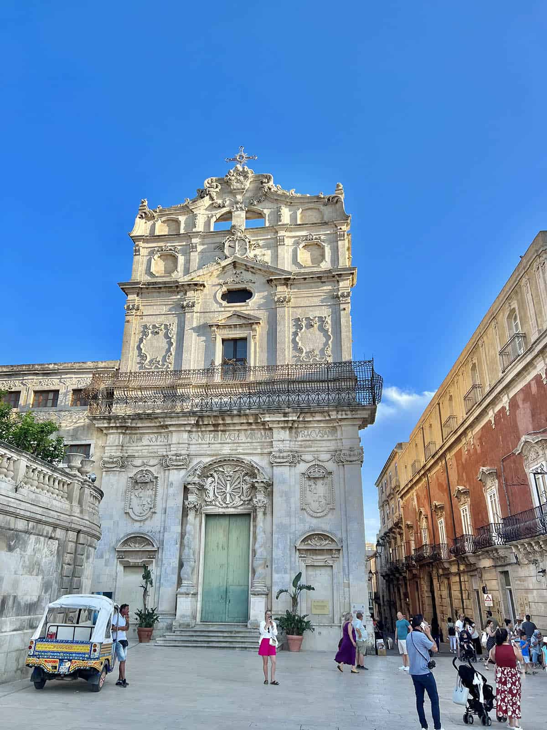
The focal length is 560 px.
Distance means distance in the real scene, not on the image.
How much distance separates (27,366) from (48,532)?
1349 cm

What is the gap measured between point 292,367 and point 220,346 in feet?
11.1

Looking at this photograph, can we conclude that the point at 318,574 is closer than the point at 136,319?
Yes

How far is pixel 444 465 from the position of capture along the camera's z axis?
30.4 metres

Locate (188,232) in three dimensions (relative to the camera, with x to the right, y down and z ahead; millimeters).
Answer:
(-4080, -6343, 26609)

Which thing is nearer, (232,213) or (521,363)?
(521,363)

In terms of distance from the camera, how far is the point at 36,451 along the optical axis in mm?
19188

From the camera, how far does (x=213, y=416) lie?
70.5 ft

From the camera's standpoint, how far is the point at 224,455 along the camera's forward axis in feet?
70.0

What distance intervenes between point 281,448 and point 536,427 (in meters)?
8.81

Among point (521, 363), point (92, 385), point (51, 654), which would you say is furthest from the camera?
point (92, 385)

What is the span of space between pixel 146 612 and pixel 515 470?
13.7 m

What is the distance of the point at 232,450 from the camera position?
21.4 m

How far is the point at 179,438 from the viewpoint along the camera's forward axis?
21.7 meters

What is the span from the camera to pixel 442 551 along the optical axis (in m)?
29.6

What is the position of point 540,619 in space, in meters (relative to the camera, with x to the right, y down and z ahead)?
(8.27, 7.86, 17.23)

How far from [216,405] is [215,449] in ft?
5.70

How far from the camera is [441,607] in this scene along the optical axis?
31297mm

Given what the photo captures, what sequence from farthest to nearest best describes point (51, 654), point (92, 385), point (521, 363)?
point (92, 385), point (521, 363), point (51, 654)

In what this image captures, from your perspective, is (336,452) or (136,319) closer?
(336,452)

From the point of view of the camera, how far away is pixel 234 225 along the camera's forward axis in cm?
2620

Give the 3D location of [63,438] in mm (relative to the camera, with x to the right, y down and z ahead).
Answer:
(-8143, 2856, 21625)

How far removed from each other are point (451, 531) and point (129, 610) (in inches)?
661
